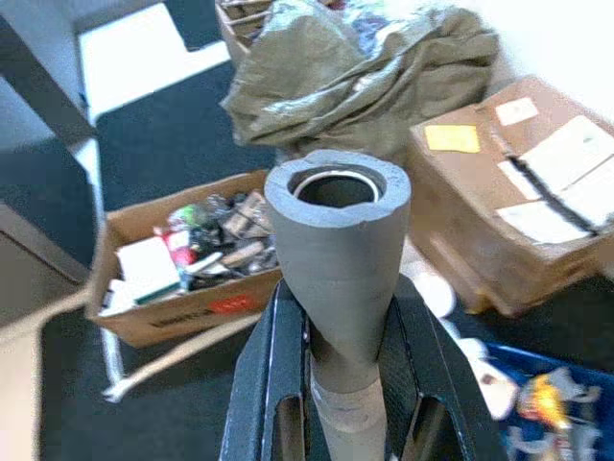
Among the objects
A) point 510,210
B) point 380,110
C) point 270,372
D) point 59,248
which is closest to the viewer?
point 270,372

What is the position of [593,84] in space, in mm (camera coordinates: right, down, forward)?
(519, -254, 707)

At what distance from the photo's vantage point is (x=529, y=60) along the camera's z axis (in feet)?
2.65

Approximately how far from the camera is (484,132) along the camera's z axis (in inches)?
30.57

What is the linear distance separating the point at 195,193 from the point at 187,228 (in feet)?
0.30

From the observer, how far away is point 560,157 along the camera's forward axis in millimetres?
735

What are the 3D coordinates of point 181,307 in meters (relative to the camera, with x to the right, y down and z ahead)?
(-0.277, 0.185, 0.864)

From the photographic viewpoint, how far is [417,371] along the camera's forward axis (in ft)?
0.23

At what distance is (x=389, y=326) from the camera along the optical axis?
0.08 meters

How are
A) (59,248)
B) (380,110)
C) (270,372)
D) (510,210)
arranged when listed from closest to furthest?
(270,372) → (510,210) → (380,110) → (59,248)

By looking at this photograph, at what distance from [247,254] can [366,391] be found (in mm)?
878

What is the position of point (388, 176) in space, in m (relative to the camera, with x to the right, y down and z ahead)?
(0.016, -0.009, 0.077)

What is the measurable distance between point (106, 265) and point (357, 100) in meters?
0.72

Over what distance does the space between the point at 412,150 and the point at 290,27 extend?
0.37m

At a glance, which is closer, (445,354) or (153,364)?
(445,354)

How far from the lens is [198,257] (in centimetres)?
96.7

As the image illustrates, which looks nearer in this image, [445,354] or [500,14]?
[445,354]

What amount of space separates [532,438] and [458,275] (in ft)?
1.03

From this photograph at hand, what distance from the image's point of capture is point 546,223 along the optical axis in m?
0.66

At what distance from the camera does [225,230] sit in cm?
101.6

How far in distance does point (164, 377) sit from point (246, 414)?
0.98 m

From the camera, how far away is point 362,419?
0.11 meters

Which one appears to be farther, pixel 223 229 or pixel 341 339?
pixel 223 229
